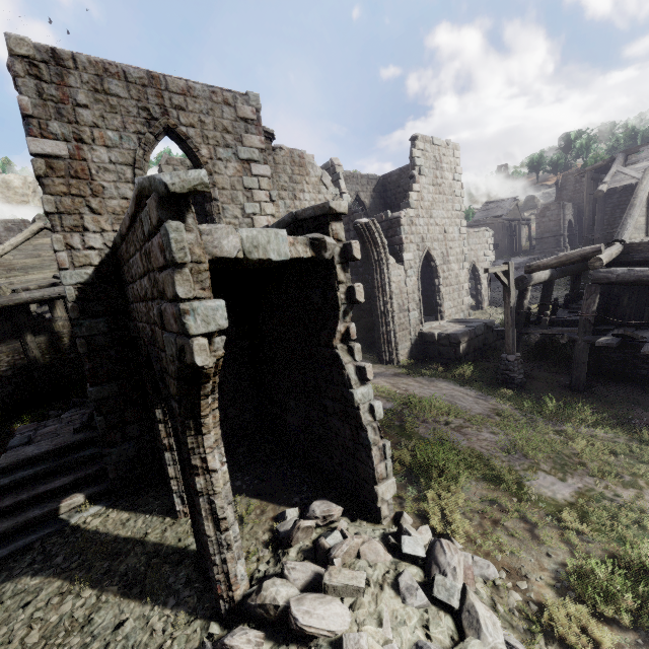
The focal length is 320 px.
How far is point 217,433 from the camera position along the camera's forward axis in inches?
199

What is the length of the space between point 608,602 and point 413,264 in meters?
13.4

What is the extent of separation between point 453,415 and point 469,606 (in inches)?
249

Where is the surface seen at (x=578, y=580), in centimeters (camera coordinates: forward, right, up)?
(523, 410, -413)

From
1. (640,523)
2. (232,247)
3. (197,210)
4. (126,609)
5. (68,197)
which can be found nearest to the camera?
(232,247)

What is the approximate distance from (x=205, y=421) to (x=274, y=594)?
9.50 feet

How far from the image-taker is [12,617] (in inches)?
233

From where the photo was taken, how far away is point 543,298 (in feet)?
48.3

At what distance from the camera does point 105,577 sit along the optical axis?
21.0ft

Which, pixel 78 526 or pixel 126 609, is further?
pixel 78 526

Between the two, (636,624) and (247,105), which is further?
(247,105)

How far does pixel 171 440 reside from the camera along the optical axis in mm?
7312

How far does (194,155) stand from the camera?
30.7 ft

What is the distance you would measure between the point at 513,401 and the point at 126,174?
1363cm

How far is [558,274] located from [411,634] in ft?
49.1

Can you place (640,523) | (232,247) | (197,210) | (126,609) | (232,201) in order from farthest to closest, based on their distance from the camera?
(197,210)
(232,201)
(640,523)
(126,609)
(232,247)

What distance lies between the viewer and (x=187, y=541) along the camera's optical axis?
6.96 meters

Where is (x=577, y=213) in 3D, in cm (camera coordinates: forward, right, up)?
(4191, 3267, 1434)

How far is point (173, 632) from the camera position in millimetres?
5258

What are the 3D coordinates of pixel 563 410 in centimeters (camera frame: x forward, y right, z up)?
(1046, 770, -276)

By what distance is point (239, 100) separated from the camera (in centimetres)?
1007

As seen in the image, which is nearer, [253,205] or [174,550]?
[174,550]

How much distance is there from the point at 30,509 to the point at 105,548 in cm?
282
